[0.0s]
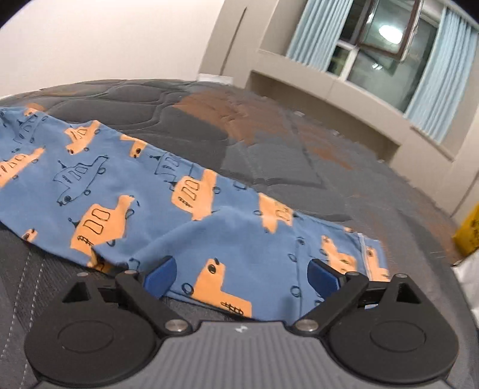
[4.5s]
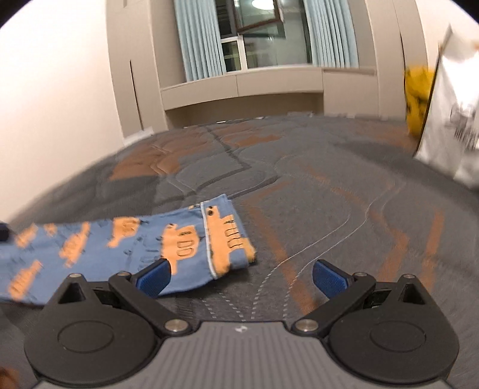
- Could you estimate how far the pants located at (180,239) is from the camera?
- About 24 centimeters
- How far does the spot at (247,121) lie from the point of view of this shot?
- About 111 centimeters
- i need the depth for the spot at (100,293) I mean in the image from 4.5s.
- About 7 centimeters
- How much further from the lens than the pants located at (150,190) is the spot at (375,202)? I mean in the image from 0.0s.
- About 26 centimeters
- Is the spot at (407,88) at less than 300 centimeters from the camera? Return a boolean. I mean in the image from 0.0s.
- True
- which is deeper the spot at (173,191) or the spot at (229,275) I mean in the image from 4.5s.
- The spot at (173,191)
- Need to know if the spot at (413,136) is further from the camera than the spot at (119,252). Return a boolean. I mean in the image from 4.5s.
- True
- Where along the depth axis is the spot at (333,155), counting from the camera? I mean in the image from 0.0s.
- About 65 centimeters
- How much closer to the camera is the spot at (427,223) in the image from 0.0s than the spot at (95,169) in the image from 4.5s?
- 18 centimeters
